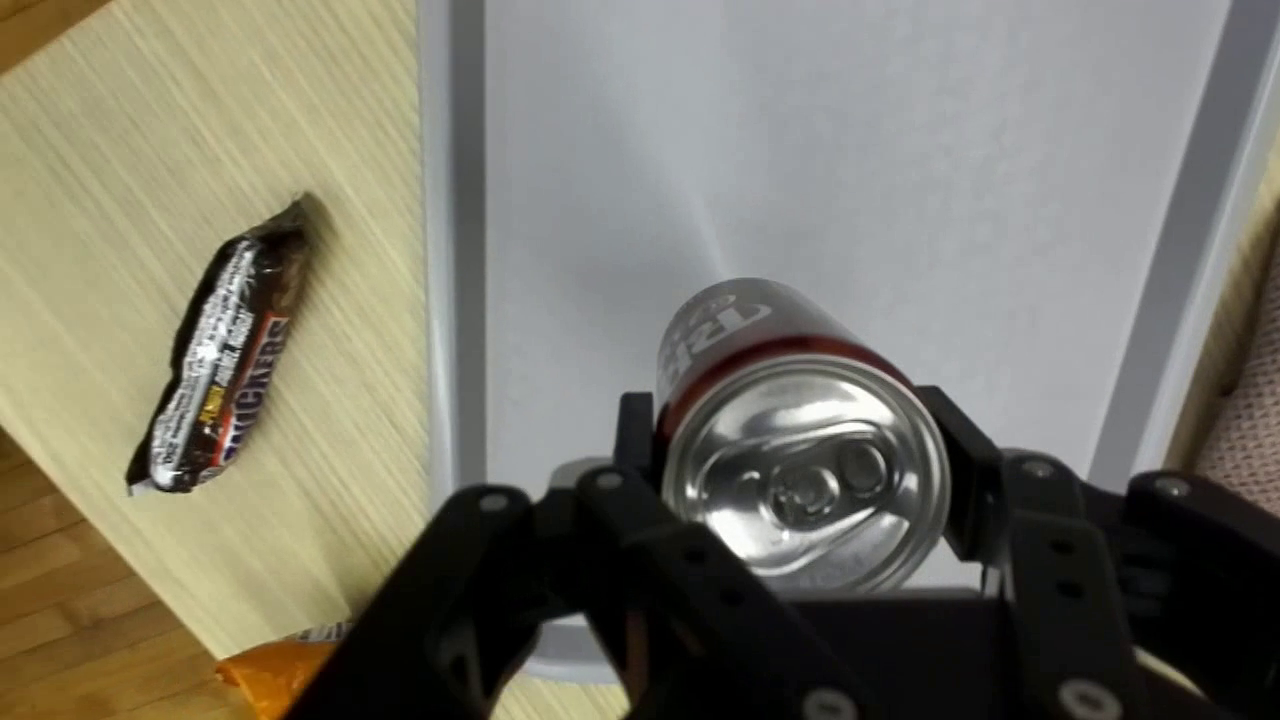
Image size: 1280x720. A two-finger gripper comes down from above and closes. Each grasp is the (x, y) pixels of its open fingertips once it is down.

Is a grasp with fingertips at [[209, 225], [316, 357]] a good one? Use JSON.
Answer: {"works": true}

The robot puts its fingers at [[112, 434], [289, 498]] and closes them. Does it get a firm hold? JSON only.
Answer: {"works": false, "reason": "off_balance"}

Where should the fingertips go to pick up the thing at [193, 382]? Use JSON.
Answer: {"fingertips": [[174, 327], [297, 386]]}

